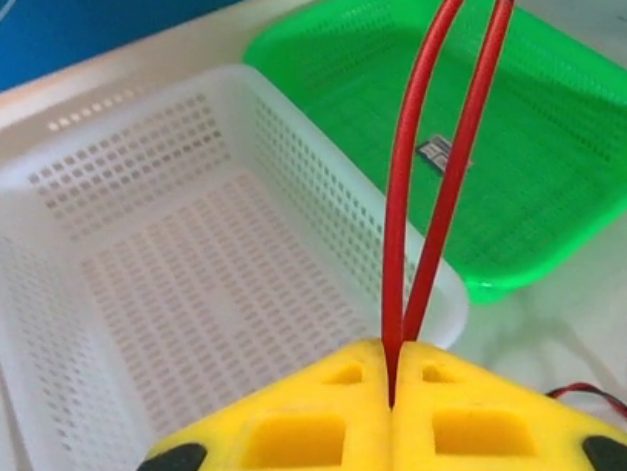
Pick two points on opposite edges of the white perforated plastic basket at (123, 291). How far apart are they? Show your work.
Actual size ~ 26.4 cm
Edge pixels: (5, 366), (360, 172)
Apparent size = sqrt((360 - 5)**2 + (366 - 172)**2) = 405 px
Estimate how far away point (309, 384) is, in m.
0.078
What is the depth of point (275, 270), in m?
0.527
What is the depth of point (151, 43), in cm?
57.9
